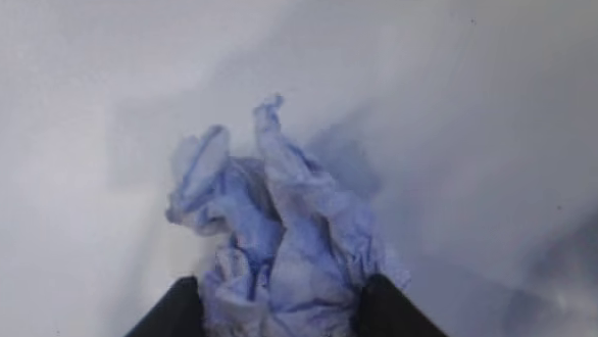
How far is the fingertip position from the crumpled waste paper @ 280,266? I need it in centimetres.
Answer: 1.3cm
